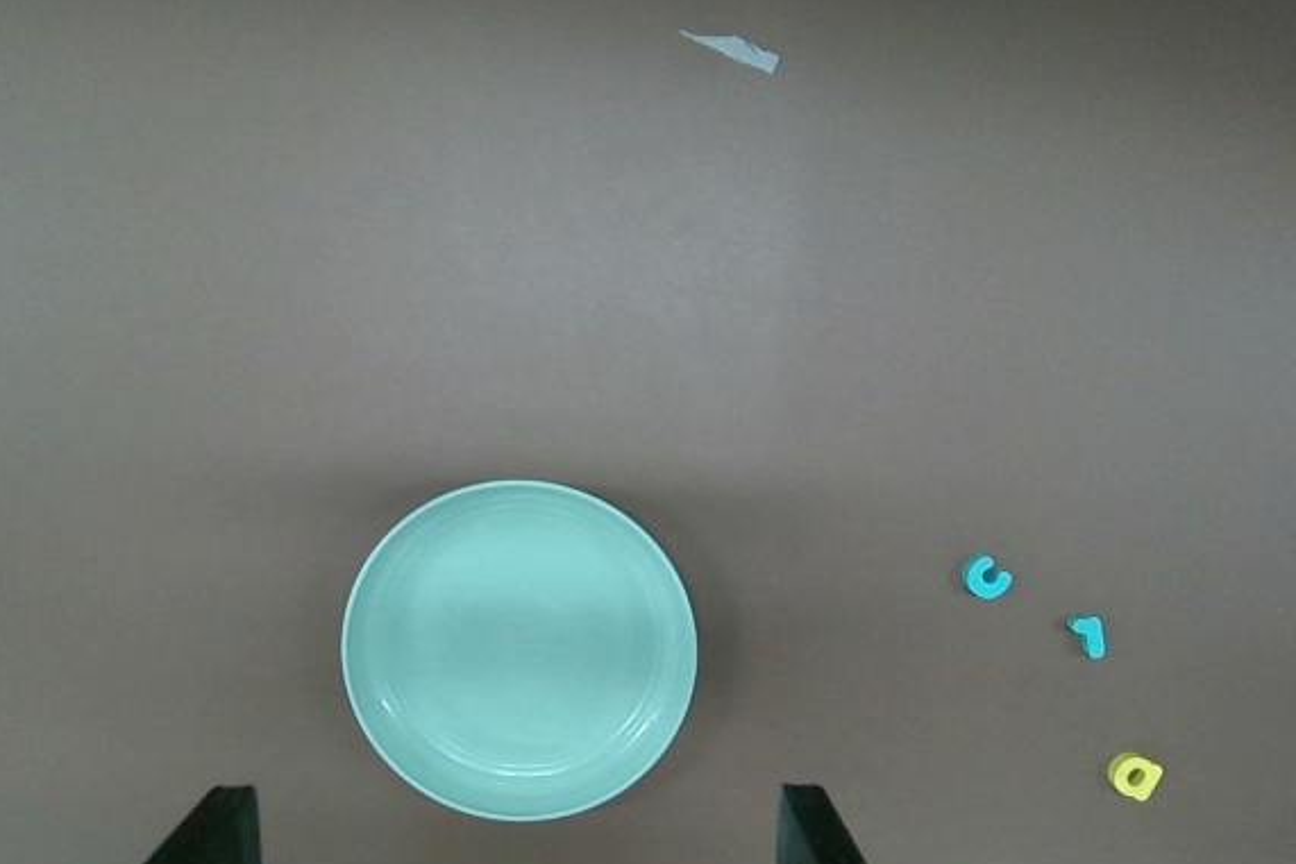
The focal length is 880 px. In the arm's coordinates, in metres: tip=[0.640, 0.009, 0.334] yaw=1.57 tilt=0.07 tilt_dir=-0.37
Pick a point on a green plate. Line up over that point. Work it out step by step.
Green plate: pixel (520, 627)
Spot straight below the gripper: (573, 493)
Error right in the picture: about -0.034 m
Error up in the picture: about -0.080 m
Picture right, in the arm's axes = (cos(yaw), sin(yaw)) = (cos(1.57), sin(1.57)) = (0.001, 1.000)
Picture up, in the arm's axes = (-sin(yaw), cos(yaw)) = (-1.000, 0.001)
Move = error right * picture right + error up * picture up = -0.034 * (0.001, 1.000) + (-0.080) * (-1.000, 0.001) = (0.080, -0.034) m
Target = tip + move = (0.640, 0.009) + (0.080, -0.034) = (0.720, -0.025) m
Distance to move = sqrt(0.080^2 + (-0.034)^2) = 0.087 m
Lined up before moving (within 0.02 m)? 0.087 >= 0.02, so no
